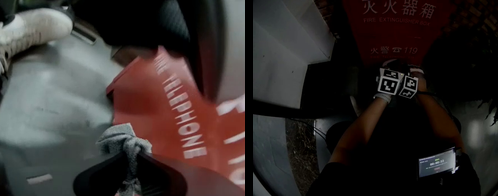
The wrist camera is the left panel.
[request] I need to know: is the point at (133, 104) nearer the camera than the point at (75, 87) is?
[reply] yes
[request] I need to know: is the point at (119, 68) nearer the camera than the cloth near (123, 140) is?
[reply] no
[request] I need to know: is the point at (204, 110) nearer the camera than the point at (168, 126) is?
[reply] yes
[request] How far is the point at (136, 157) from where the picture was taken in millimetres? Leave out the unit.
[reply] 90
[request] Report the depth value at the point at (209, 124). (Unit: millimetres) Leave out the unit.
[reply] 65
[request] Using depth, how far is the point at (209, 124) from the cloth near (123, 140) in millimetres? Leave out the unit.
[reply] 111
